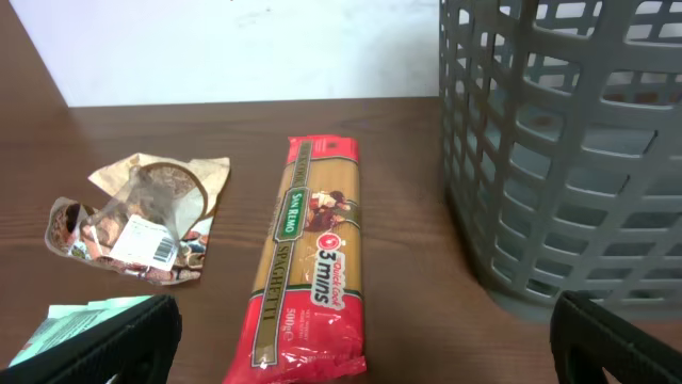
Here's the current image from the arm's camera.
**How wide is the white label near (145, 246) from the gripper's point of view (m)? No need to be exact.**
Somewhere near 0.05 m.

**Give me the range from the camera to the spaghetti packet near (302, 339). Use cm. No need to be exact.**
I'd estimate 22 cm.

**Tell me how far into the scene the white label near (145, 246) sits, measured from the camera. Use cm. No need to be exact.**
It's about 31 cm away.

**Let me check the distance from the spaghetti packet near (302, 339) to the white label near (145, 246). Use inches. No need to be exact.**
That's roughly 7 in.

